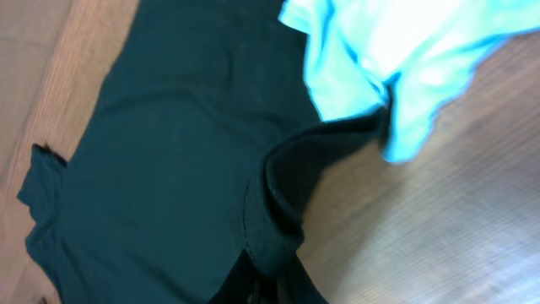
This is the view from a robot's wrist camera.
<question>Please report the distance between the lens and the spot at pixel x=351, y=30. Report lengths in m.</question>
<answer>Close to 0.201 metres.</answer>
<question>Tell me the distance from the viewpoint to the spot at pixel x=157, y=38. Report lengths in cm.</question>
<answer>Its depth is about 31.7 centimetres.</answer>
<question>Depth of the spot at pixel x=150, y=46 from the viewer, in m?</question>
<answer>The depth is 0.323 metres.</answer>
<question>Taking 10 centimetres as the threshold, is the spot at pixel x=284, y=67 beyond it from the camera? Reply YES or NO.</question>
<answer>YES</answer>
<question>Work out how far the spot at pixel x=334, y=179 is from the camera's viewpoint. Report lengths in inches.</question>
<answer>Approximately 9.6 inches.</answer>
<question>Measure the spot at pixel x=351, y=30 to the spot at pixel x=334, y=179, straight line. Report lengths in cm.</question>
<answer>Around 12.2 centimetres.</answer>
